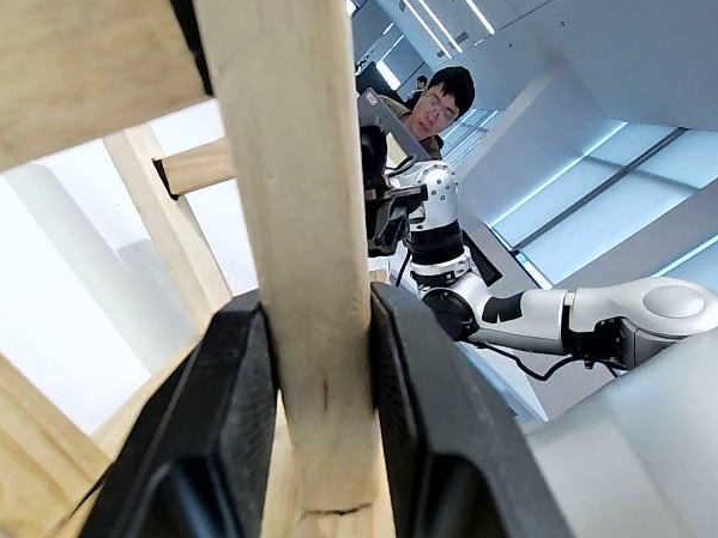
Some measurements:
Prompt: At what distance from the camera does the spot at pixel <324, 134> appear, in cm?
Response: ~6.5 centimetres

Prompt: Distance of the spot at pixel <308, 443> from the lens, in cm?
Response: ~8.9 centimetres

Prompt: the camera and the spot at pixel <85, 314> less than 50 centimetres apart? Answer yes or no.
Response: Yes

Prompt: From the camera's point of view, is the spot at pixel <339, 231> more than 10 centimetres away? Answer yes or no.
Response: No

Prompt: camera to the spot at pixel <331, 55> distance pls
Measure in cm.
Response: ~6.2 centimetres

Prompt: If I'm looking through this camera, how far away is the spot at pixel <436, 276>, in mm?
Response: ~431 millimetres

